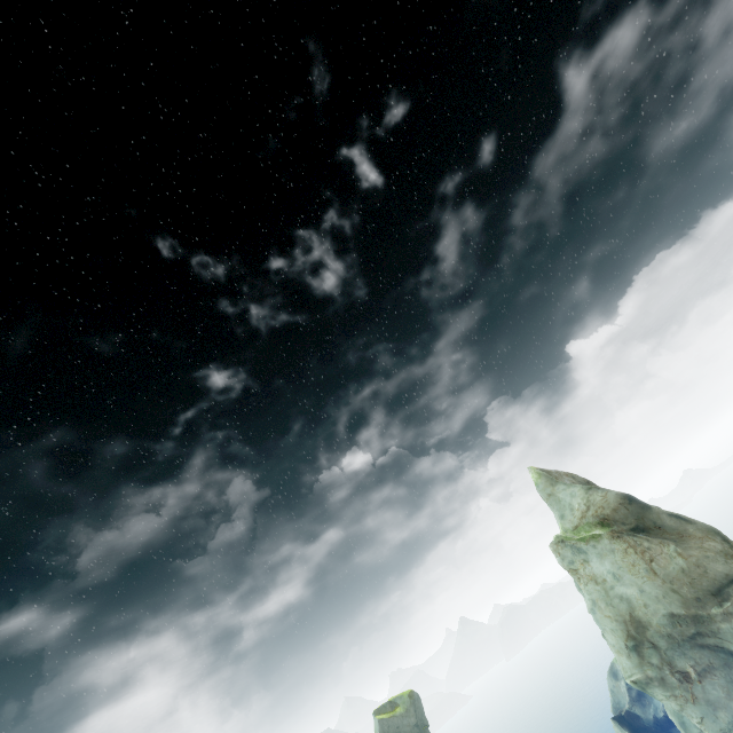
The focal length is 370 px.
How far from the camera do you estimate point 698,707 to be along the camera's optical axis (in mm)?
25172

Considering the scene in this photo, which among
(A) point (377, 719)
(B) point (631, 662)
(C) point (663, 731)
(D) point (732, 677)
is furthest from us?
(A) point (377, 719)

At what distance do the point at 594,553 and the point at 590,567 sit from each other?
126 centimetres

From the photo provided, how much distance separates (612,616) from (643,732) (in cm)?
2144

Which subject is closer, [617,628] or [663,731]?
[617,628]

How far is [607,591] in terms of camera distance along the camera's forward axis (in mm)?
30453

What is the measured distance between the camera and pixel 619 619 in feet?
95.2

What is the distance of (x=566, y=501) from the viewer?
3622 cm

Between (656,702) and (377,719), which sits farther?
(377,719)

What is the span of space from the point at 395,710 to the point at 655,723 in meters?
29.8

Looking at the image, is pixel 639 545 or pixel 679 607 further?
pixel 639 545

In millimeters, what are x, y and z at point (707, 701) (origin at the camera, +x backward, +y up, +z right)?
(-25109, -22952, 23344)

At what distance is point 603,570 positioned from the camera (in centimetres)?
3119

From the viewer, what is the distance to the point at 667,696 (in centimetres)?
2631

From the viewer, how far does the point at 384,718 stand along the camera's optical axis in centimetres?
4866

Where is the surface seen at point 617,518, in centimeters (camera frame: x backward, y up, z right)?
(-3269, -1353, 2242)

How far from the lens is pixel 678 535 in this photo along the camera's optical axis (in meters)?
30.4

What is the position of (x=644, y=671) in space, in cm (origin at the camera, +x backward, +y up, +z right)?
(-2738, -2280, 2075)

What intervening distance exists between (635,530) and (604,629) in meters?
8.42

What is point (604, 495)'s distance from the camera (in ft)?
111

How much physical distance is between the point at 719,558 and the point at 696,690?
9.16 m

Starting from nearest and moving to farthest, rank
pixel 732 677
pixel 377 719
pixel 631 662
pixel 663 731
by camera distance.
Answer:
pixel 732 677, pixel 631 662, pixel 663 731, pixel 377 719

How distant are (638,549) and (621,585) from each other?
329cm
